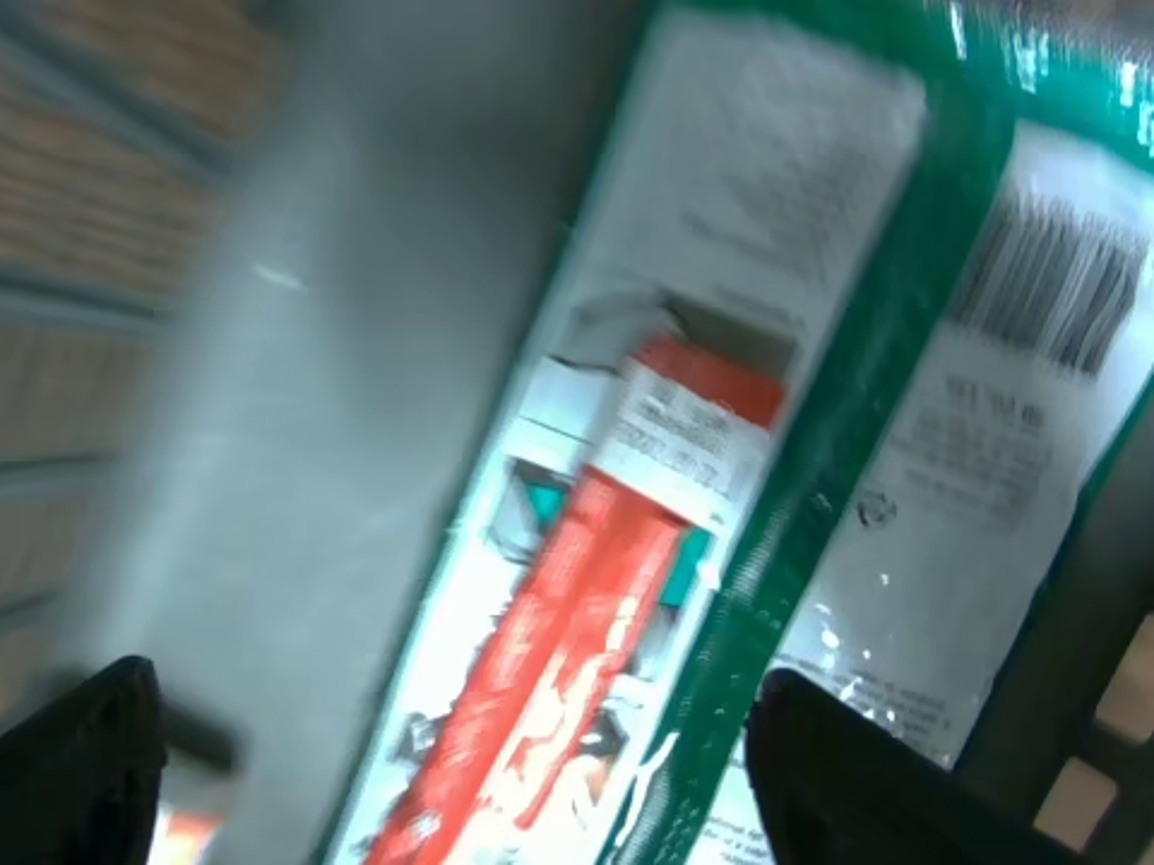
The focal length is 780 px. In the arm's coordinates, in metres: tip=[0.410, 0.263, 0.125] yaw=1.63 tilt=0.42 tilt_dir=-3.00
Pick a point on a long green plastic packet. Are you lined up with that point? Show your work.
Long green plastic packet: at (1015, 75)
Going straight down, the gripper lands at: (477, 558)
Offset right in the image: about 0.117 m
Offset up in the image: about 0.109 m
Image right, in the arm's axes = (cos(yaw), sin(yaw)) = (cos(1.63), sin(1.63)) = (-0.059, 0.998)
Image up, in the arm's axes = (-sin(yaw), cos(yaw)) = (-0.998, -0.059)
Move = offset right * image right + offset up * image up = 0.117 * (-0.059, 0.998) + 0.109 * (-0.998, -0.059) = (-0.116, 0.110) m
Target = tip + move = (0.410, 0.263) + (-0.116, 0.110) = (0.294, 0.373) m
Distance to move = sqrt((-0.116)^2 + 0.110^2) = 0.160 m
Lined up (within 0.02 m)? 0.160 >= 0.02, so no
